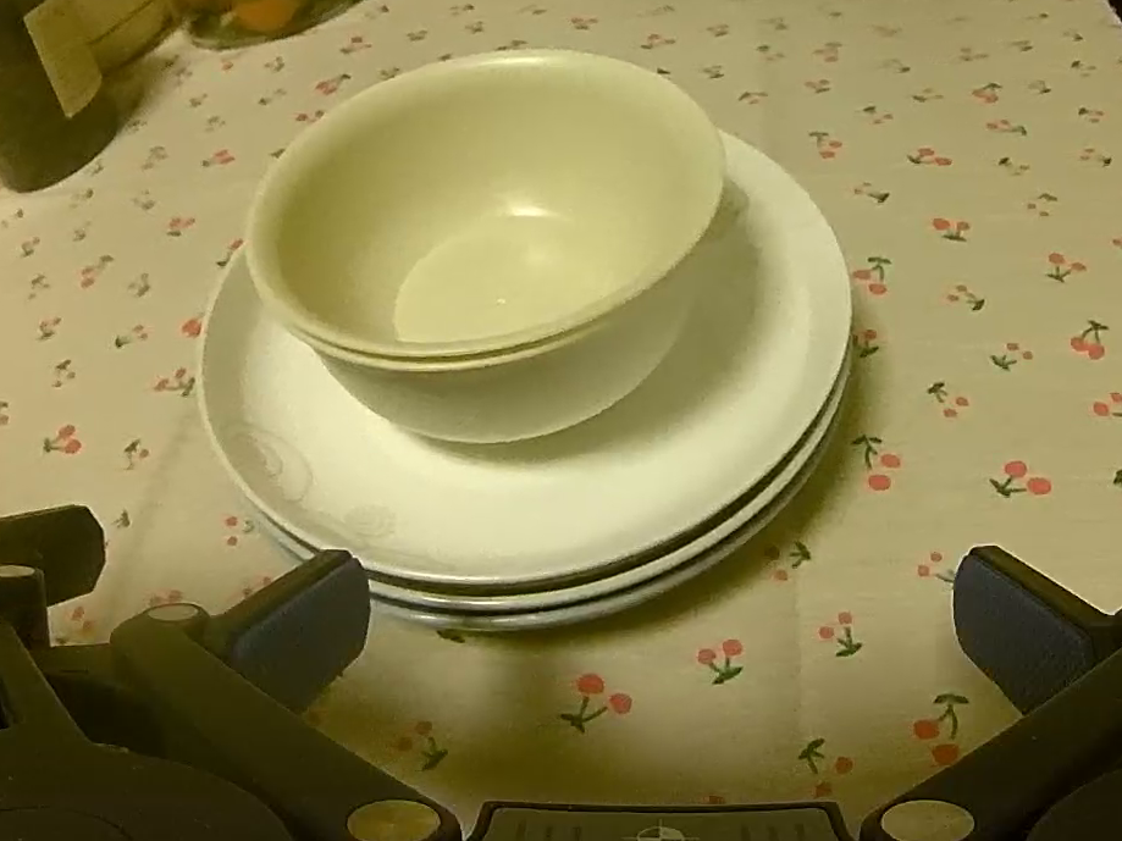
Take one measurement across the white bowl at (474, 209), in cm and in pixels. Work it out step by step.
Physical size ≈ 11.1 cm
Edge pixels: (248, 264), (721, 180)
Apparent size = √((721 - 248)² + (264 - 180)²) = 480 px
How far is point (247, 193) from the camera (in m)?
0.346
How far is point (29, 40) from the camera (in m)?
0.326
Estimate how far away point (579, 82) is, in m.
0.243
